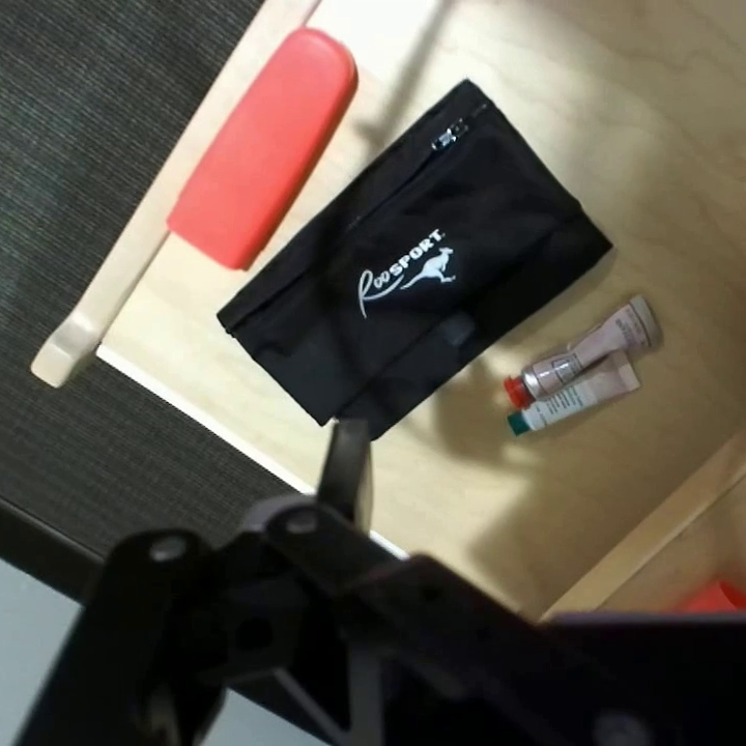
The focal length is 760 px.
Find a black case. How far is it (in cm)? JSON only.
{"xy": [434, 302], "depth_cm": 37.1}
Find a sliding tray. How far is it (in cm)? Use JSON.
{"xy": [735, 228], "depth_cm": 35.6}
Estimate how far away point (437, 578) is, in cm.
9.5
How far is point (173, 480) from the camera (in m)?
1.267
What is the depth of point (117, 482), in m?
1.277
